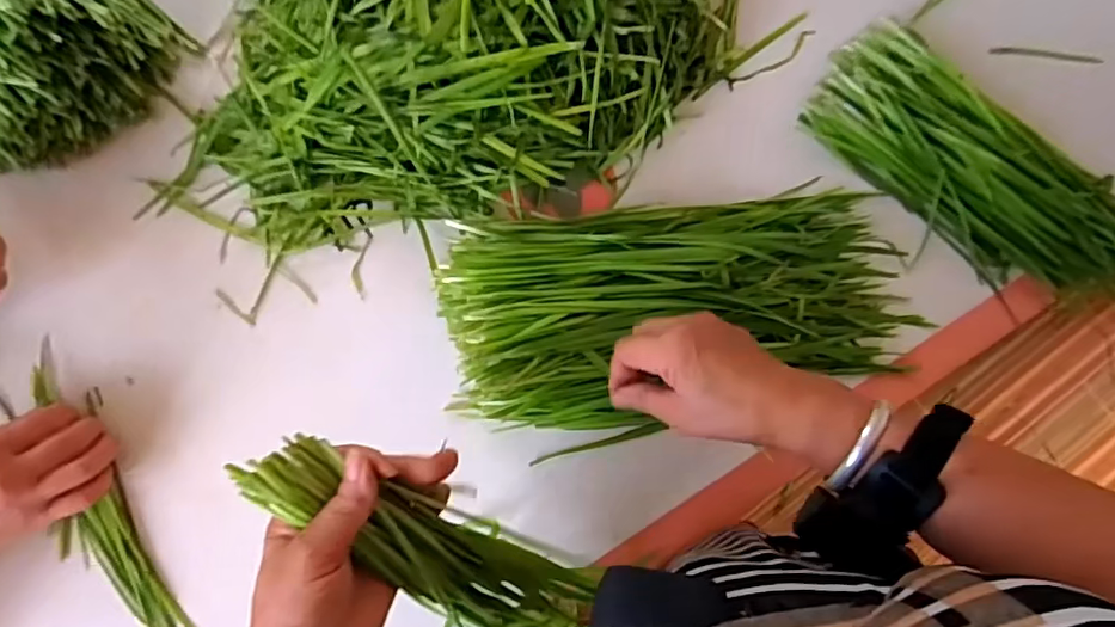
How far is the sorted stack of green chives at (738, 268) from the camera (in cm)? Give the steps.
Edge pixels: (462, 377), (932, 324)
Physical size ≈ 36.2 cm
Size in the image = sqrt((932 - 462)^2 + (377 - 324)^2) = 473 px
Focal length ≈ 680 px
Distance = focal length * physical size / size in the image = 680 * 36.2 / 473 = 52.0 cm
